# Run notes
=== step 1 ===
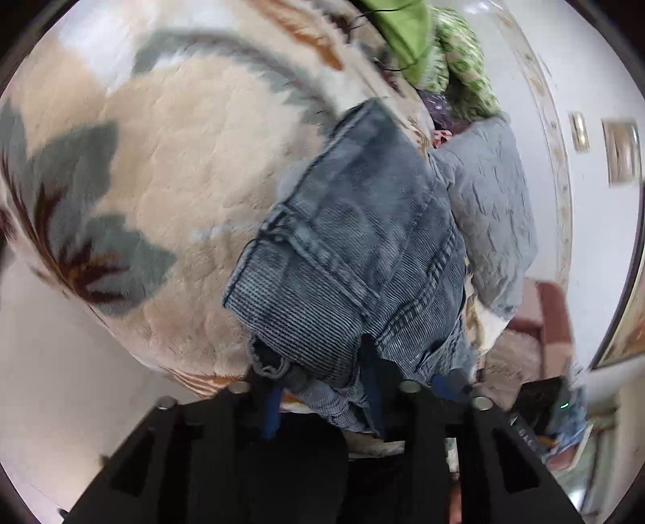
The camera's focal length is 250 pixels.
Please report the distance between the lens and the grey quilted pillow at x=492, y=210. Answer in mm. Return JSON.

{"value_mm": 546}

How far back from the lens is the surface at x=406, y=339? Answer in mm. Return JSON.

{"value_mm": 145}

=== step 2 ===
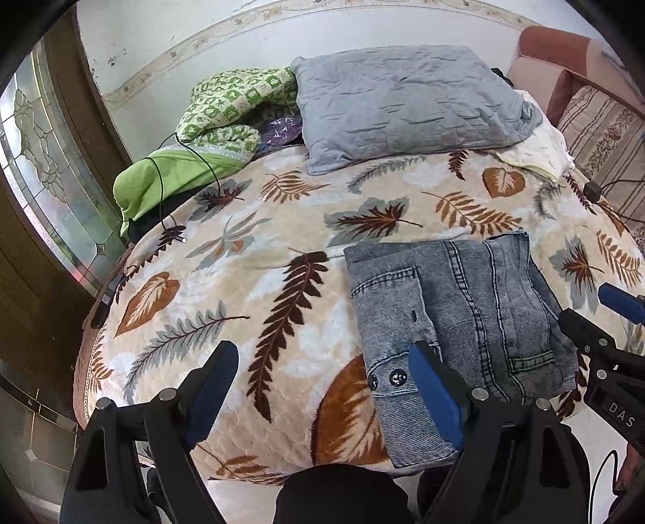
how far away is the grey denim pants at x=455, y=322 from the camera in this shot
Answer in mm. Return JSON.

{"value_mm": 182}

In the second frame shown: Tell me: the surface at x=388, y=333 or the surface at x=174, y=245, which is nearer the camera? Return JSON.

{"value": "surface at x=388, y=333"}

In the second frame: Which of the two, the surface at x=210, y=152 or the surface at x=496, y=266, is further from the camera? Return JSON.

{"value": "surface at x=210, y=152"}

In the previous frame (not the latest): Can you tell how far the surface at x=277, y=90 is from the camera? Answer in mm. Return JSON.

{"value_mm": 119}

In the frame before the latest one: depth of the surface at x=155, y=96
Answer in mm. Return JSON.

{"value_mm": 70}

